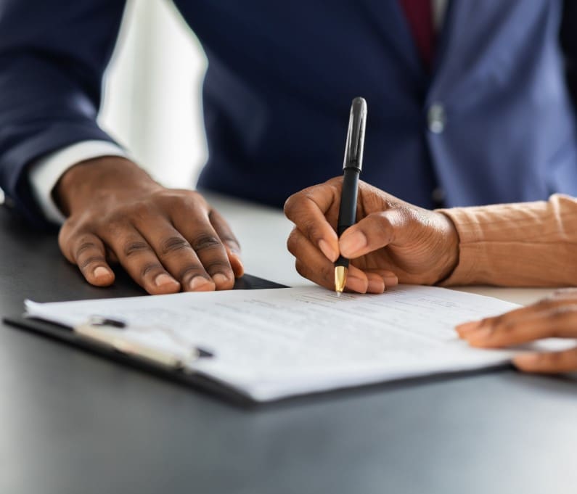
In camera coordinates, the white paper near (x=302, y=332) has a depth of 70.8 centimeters.
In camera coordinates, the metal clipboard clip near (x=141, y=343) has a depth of 66.5 centimeters.
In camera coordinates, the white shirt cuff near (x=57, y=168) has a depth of 101.4 centimeters.
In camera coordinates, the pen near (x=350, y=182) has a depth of 84.9 centimeters.
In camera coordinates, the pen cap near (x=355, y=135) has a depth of 86.8 centimeters.
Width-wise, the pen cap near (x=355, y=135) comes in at 1.3 centimeters.
